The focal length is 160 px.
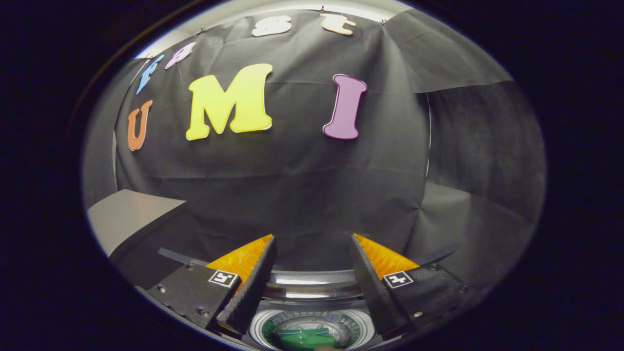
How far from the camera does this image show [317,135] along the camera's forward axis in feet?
1.759

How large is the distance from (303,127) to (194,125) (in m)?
0.444

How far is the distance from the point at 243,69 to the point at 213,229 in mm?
796

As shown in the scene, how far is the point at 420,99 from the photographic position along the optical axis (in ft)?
1.504

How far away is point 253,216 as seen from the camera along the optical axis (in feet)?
1.926

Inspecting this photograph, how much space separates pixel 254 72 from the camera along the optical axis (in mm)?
414

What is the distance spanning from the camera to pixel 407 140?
20.49 inches

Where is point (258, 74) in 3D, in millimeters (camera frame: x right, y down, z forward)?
(-213, -430, 420)

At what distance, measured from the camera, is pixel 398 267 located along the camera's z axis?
0.254 feet

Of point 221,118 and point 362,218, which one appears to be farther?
point 362,218

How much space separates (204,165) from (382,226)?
78.3 centimetres

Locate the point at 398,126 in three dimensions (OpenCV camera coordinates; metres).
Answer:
(0.314, -0.224, 0.513)

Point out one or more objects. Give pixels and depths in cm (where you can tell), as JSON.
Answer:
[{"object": "booth wall", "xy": [302, 195], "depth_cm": 58.9}, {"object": "washer", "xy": [312, 287]}]

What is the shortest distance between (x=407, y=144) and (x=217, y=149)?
2.381 feet

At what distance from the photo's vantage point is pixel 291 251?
2.101 ft

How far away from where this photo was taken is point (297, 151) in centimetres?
54.6
